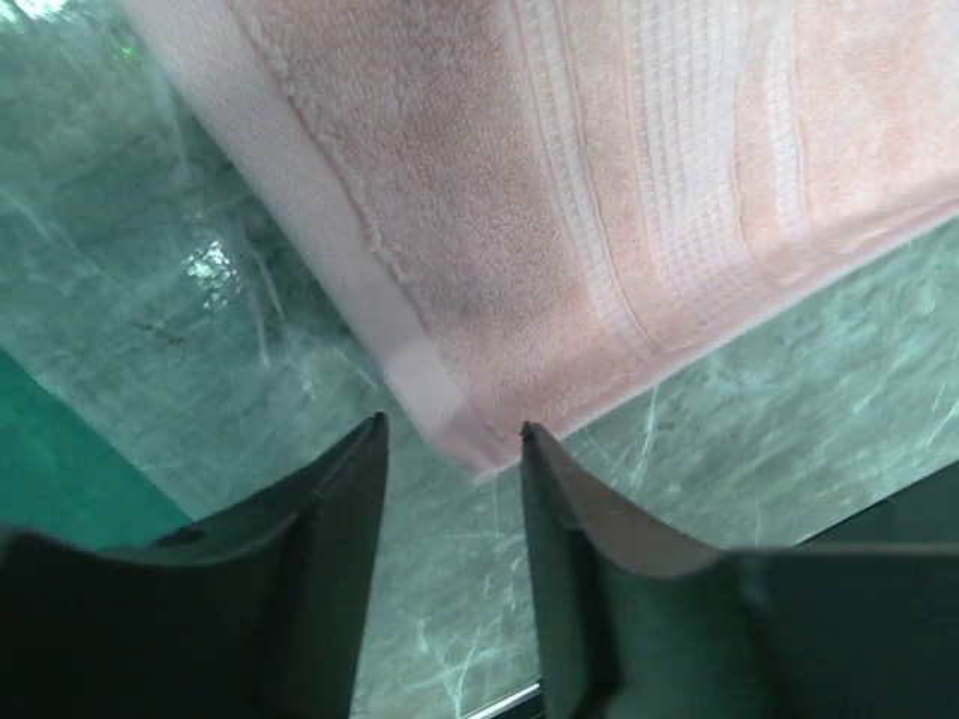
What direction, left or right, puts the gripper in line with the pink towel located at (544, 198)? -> right
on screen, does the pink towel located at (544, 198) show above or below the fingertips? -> above
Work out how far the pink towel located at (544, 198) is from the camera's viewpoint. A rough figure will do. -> 156 mm
